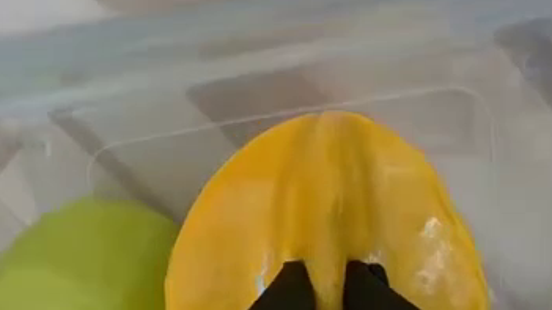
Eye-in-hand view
**Question:** From the camera's point of view, which is nearer: the spot at x=505, y=47 or the green round fruit at pixel x=69, y=302?
A) the spot at x=505, y=47 B) the green round fruit at pixel x=69, y=302
**Answer:** B

**Question:** Depth to the spot at x=488, y=57, please.
A) 33.2 centimetres B) 17.8 centimetres
**Answer:** B

**Question:** Estimate how far from the lens the spot at x=477, y=282 is.
A) 6.1 centimetres B) 11.5 centimetres
**Answer:** B

**Question:** quick q: the spot at x=288, y=134 farther from cam than the spot at x=8, y=112?
A) Yes B) No
**Answer:** B

**Question:** Report the depth value at the spot at x=222, y=120.
A) 19.0 centimetres B) 13.2 centimetres
**Answer:** A

**Question:** How far into the scene is the spot at x=244, y=177, counting from the camera?
A) 48.3 centimetres B) 11.8 centimetres C) 5.9 centimetres D) 23.9 centimetres
**Answer:** B

